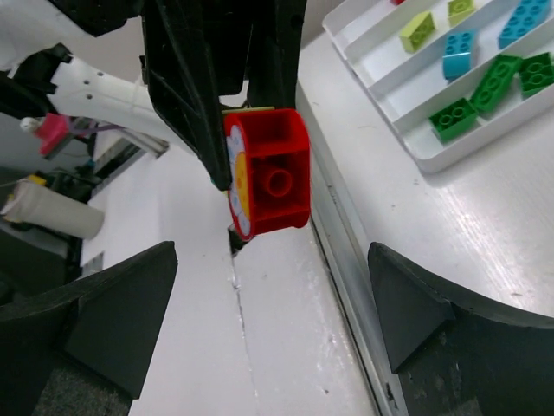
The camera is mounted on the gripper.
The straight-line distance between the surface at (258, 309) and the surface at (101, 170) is 75.1 centimeters.
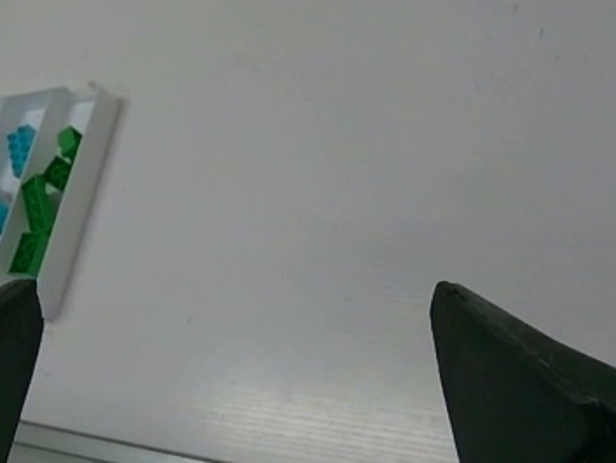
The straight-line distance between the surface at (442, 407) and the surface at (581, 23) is 32.3 centimeters.
